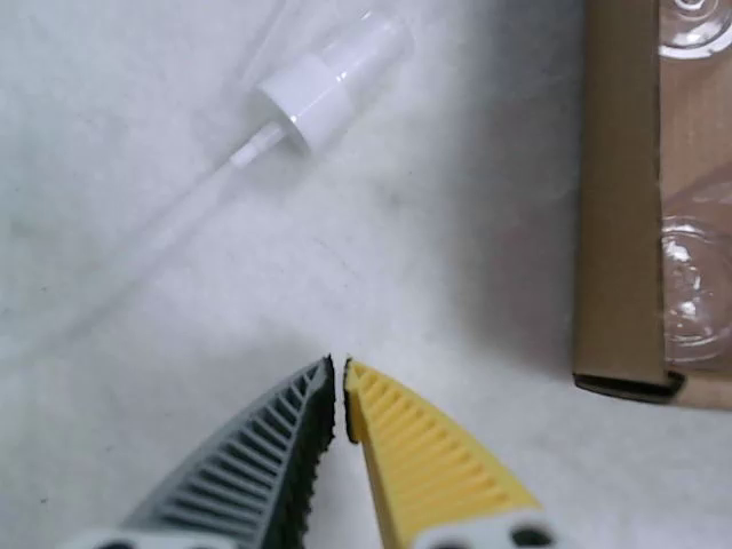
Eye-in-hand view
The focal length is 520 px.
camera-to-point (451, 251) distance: 15cm
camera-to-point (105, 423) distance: 15cm
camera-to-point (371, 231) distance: 15cm
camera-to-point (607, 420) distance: 14cm
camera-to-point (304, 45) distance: 16cm
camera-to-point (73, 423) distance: 15cm
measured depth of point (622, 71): 12cm
